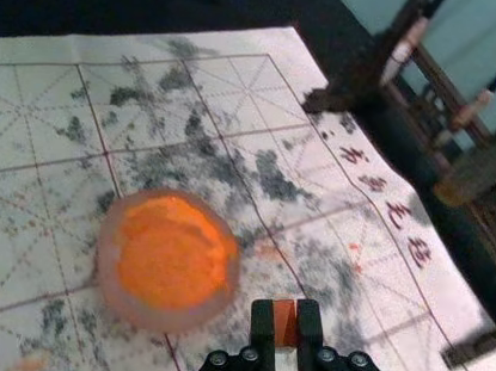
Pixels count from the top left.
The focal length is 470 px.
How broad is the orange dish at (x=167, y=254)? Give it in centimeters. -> 8.9 centimeters wide.
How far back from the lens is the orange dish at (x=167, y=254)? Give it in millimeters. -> Its depth is about 310 millimeters.
